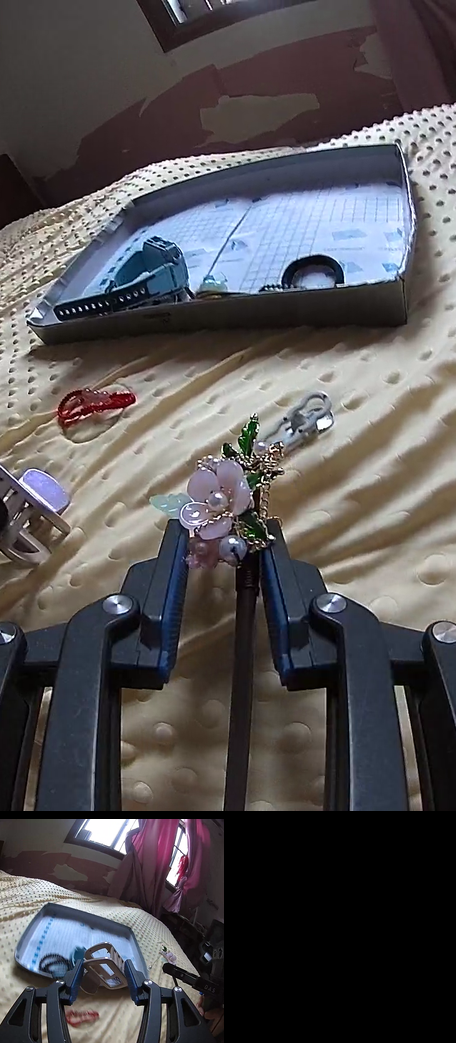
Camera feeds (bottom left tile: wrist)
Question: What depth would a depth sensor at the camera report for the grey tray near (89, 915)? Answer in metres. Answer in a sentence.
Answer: The range from the camera to the grey tray near (89, 915) is 0.374 m.

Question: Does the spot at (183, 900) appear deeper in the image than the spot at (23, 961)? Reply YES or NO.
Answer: YES

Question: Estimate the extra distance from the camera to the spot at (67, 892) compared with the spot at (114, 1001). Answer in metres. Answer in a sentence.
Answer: The extra depth of the spot at (67, 892) over the spot at (114, 1001) is 0.360 m.

